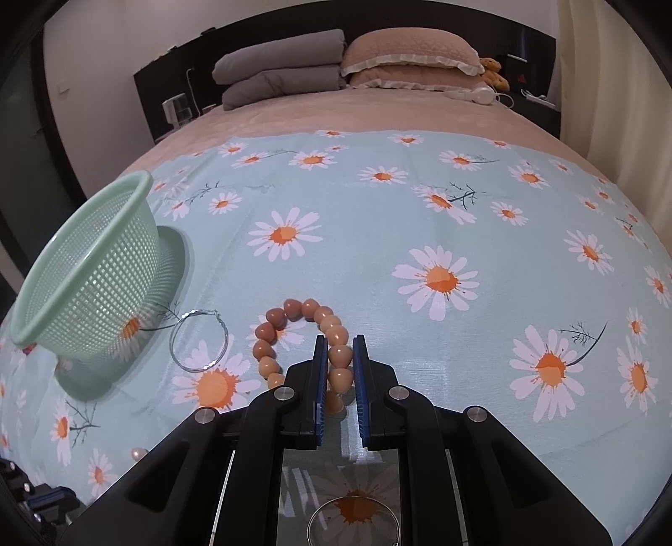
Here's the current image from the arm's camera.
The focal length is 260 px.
The spot at pixel column 258, row 85 is at a depth of thirty-six inches.
Of the spot at pixel column 409, row 113 and the spot at pixel column 179, row 391, the one nearer the lens is the spot at pixel column 179, row 391.
Compared with the spot at pixel column 159, row 385, the spot at pixel column 219, row 79 is farther from the lens by thirty inches.
The depth at the spot at pixel column 488, row 304 is six inches.
The distance from the spot at pixel column 179, row 391 to the spot at pixel column 346, row 201 is eight inches.
The spot at pixel column 346, row 201 lies at roughly nine inches from the camera.
